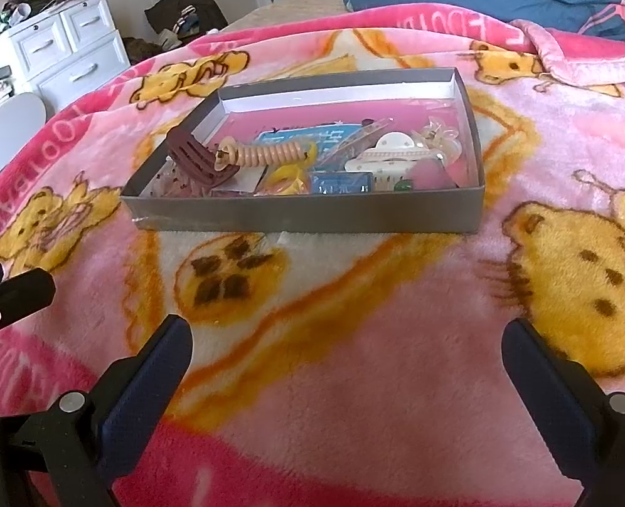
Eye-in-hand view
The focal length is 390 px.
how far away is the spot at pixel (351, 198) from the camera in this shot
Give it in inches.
Approximately 9.9 inches.
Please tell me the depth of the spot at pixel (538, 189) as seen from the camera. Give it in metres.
Approximately 0.260 metres.
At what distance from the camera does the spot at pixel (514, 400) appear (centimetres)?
Approximately 15.9 centimetres.
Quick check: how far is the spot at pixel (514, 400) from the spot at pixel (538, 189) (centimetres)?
Approximately 17.7 centimetres.
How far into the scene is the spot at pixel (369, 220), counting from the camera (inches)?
Approximately 10.5 inches.
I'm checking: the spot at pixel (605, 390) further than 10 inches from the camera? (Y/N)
N.
